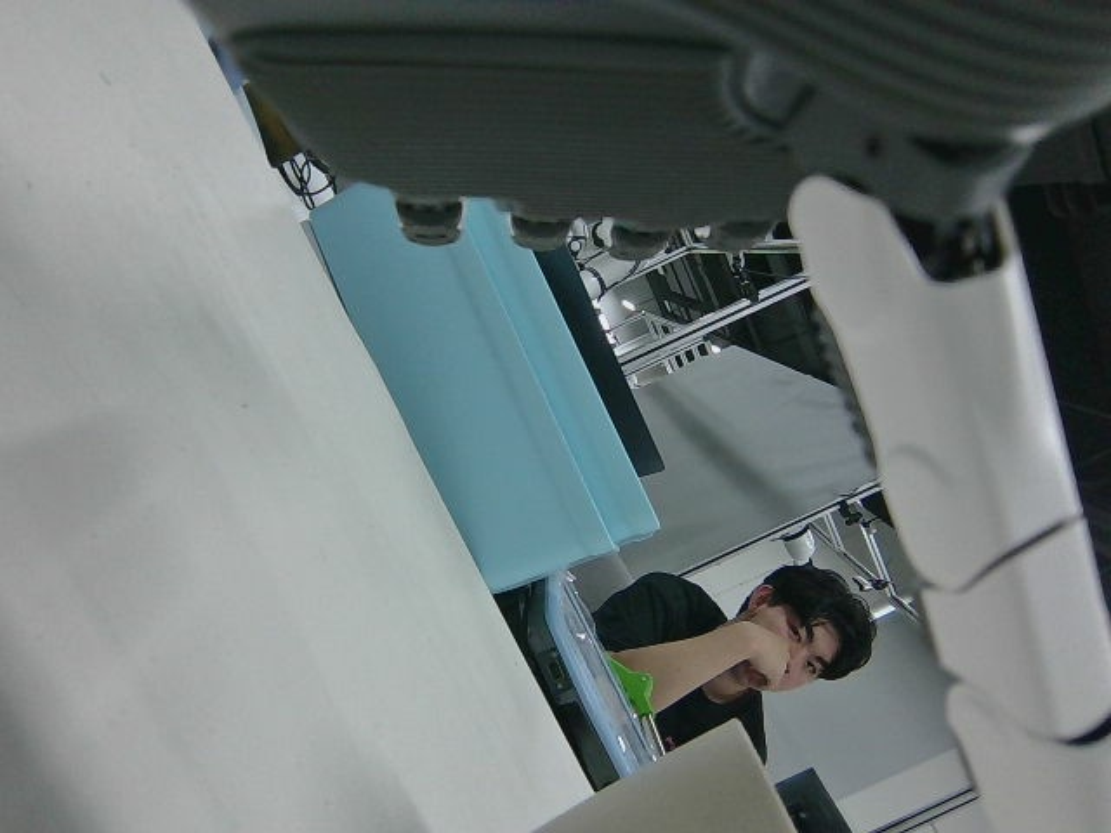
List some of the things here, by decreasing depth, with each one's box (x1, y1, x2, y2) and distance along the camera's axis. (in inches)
- light blue box: [311, 186, 658, 592]; 20.3 in
- white block: [538, 720, 795, 833]; 7.9 in

